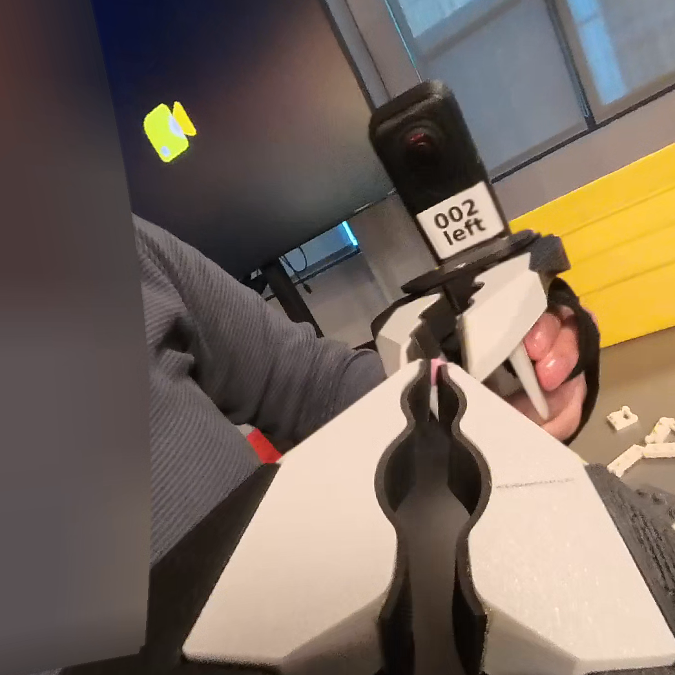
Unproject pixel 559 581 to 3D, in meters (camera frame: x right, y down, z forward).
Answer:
(0.031, 0.035, 0.065)

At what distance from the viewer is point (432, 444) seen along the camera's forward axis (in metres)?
0.405

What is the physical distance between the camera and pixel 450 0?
9.177ft

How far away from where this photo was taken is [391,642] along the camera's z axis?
6.8 cm

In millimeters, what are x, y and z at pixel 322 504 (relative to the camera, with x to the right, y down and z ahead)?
(-2, 29, 86)

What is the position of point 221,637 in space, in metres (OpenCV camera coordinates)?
(-0.015, 0.039, 0.066)

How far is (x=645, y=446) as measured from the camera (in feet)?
0.840

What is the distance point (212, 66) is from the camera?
1734mm

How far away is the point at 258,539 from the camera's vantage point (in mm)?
81

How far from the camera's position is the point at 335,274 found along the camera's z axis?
3.305m

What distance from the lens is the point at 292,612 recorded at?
6.8cm

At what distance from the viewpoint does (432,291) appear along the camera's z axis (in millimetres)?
252
